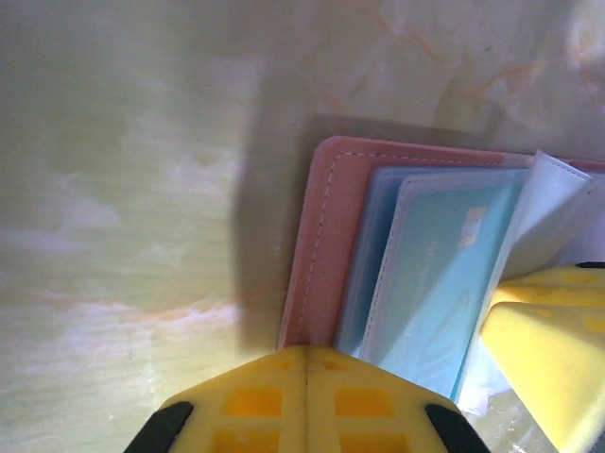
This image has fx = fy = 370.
Prompt: is the card holder near (307,255) more distant from the lens than the spot at (18,114)
(yes/no)
Response: yes

Prompt: is the spot at (561,248) more distant from the lens than the teal card near (430,283)
(yes/no)
Response: yes

Prompt: is the spot at (554,159) more distant from the lens than the spot at (260,279)
(yes/no)
Response: yes

Prompt: is the spot at (452,164) more distant from the lens than the spot at (86,288)
(yes/no)
Response: yes

Prompt: distance camera the spot at (230,184)
Response: 7.0 cm

Prompt: Compute the norm of the vector from the spot at (561,248) to the card holder near (307,255).
Response: 11.9 cm

